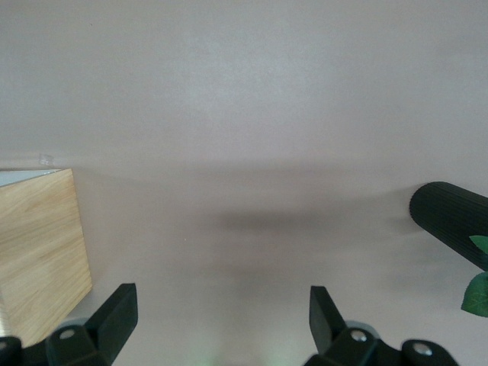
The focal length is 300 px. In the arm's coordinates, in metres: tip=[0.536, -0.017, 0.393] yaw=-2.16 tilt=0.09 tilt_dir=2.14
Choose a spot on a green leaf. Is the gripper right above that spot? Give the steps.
Green leaf: pixel (475, 303)
Where the gripper would land: (245, 173)
Error right in the picture ≈ 0.261 m
Error up in the picture ≈ -0.108 m
Picture right, in the arm's axes = (cos(yaw), sin(yaw)) = (cos(-2.16), sin(-2.16)) = (-0.556, -0.831)
Picture up, in the arm's axes = (-sin(yaw), cos(yaw)) = (0.831, -0.556)
Move = error right · picture right + error up · picture up = 0.261 · (-0.556, -0.831) + (-0.108) · (0.831, -0.556) = (-0.235, -0.157) m
Goal = tip + move = (0.536, -0.017) + (-0.235, -0.157) = (0.301, -0.174) m
Distance to move = √((-0.235)² + (-0.157)²) = 0.283 m
Lined up (within 0.02 m)? 0.283 ≥ 0.02, so no
